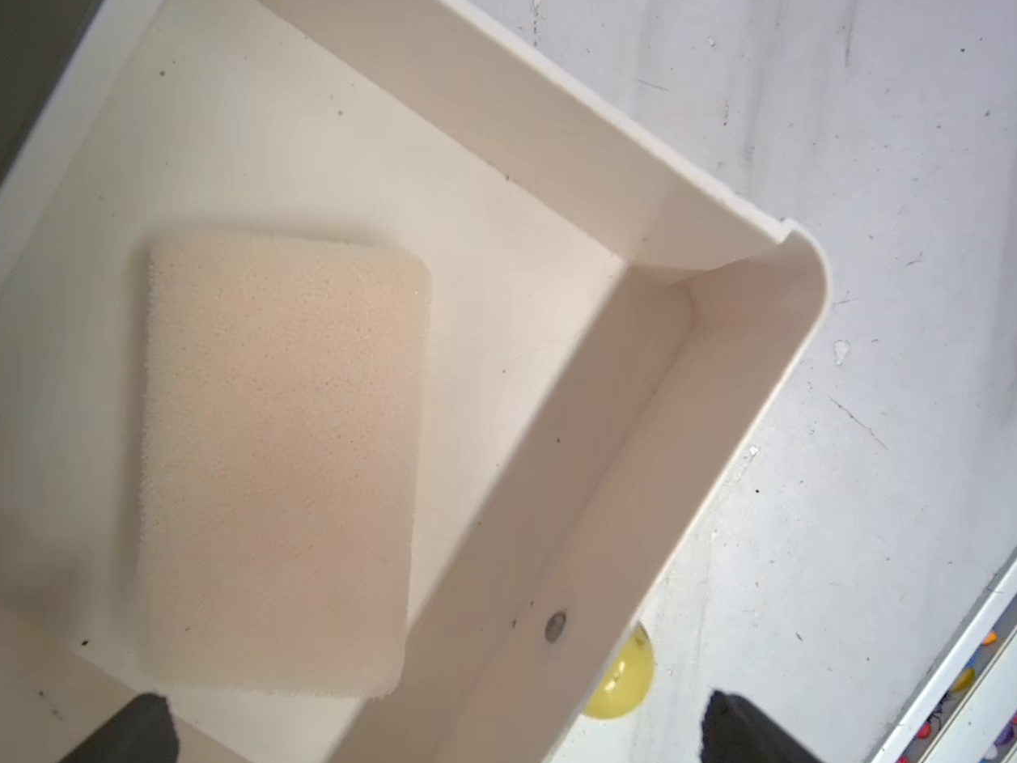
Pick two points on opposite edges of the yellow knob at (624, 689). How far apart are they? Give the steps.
True span ≈ 2.3 cm
Opposite edges: (605, 720), (652, 644)
Span in the image = √((652 - 605)² + (720 - 644)²) = 89 px
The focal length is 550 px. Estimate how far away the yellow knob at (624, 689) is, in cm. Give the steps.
Distance = focal length × true span / span in the image = 550 × 2.3 / 89 = 14.2 cm
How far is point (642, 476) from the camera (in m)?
0.15
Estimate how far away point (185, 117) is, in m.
0.16
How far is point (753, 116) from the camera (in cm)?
23.4
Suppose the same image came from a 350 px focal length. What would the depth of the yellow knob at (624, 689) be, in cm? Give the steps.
Distance = focal length × true span / span in the image = 350 × 2.3 / 89 = 9.0 cm
